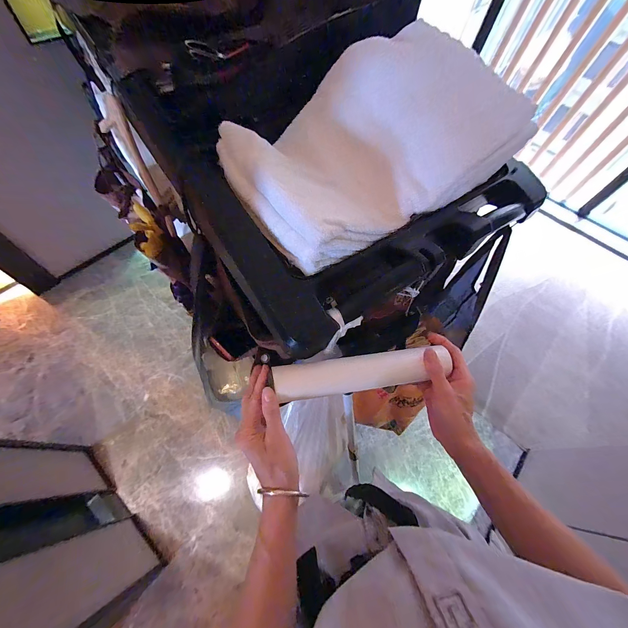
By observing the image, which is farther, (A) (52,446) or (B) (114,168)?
(A) (52,446)

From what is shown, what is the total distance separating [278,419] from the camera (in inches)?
12.80

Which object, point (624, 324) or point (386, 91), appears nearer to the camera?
point (386, 91)

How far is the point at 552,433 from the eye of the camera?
1.327 metres

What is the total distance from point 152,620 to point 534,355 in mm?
2026

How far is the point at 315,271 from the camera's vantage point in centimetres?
35.8

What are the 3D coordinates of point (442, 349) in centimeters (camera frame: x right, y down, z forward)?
(17.1, 4.7, 37.0)

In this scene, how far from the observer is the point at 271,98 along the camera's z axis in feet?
1.477

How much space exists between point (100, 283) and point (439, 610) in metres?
1.907

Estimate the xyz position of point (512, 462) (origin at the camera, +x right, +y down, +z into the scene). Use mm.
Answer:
(918, 688, 1279)

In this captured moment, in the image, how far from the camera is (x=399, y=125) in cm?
42.6

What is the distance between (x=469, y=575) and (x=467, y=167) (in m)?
0.454

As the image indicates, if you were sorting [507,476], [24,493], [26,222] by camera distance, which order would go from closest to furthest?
[507,476] < [24,493] < [26,222]

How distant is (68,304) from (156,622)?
1.455 metres

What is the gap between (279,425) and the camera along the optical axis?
322 mm

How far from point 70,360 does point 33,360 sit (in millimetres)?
169

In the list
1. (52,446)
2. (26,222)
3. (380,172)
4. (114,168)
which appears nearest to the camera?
(380,172)

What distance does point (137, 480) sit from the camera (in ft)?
3.766

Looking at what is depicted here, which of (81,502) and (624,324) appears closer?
(81,502)

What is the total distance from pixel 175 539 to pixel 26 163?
5.786ft

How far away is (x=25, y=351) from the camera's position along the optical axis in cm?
134.5

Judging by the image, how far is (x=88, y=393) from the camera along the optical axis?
51.00 inches

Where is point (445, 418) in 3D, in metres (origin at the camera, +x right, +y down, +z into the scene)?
(0.165, 0.131, 0.348)
